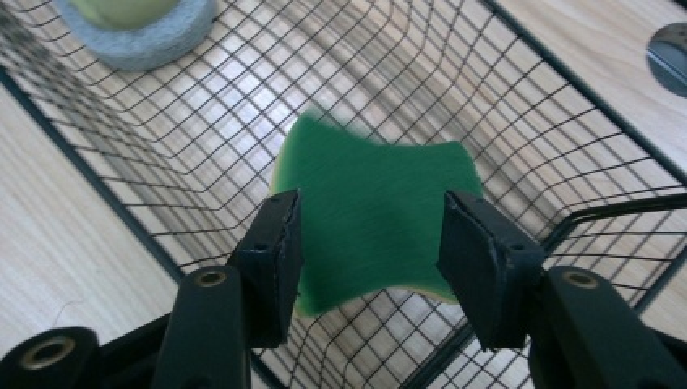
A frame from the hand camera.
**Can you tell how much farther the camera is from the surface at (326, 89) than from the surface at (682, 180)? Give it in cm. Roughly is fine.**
8 cm behind.

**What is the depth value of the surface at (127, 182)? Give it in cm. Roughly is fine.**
Around 18 cm.

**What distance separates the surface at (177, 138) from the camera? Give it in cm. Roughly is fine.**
I'd estimate 20 cm.

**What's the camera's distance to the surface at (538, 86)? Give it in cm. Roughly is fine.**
That's 20 cm.

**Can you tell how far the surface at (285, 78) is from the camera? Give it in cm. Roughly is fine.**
Roughly 20 cm.

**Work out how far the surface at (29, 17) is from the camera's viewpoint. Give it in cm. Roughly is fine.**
Approximately 21 cm.

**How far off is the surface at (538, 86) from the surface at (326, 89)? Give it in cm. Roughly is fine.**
My estimate is 12 cm.

